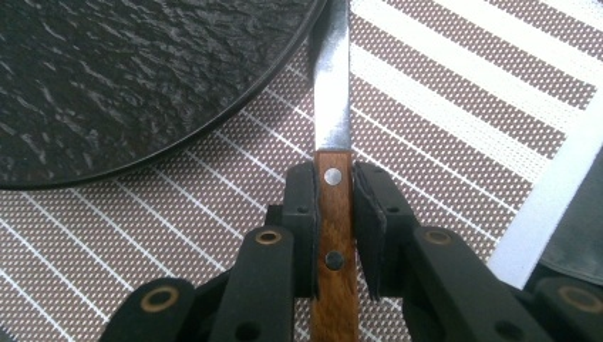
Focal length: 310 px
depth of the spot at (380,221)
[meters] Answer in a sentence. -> I'd estimate 0.072 meters.
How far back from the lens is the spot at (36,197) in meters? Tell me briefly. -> Around 0.120 meters.
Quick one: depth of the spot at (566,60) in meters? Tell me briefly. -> Close to 0.115 meters.
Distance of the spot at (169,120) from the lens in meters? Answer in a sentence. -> I'd estimate 0.101 meters.
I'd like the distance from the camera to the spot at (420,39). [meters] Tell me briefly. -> Roughly 0.120 meters.
